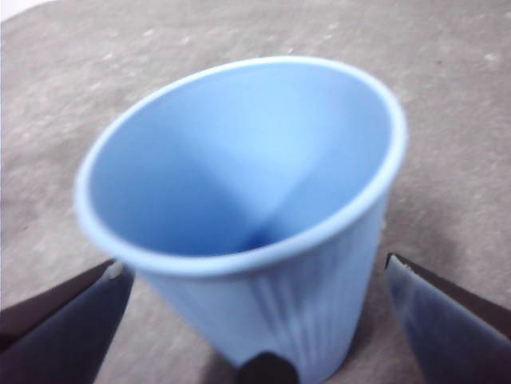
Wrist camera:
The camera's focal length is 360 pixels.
Let me know the depth of the cup at [247, 201]. In centimeters, please. Roughly is fine. Answer in a sentence.
Answer: The cup at [247, 201] sits 15 cm from the camera.
Which vertical adjustment, up or down in the camera picture, aims the jaws straight at the cup at [247, 201]? Answer in a sentence.
Answer: For the jaws to point directly at the cup at [247, 201], the camera frame direction is up.
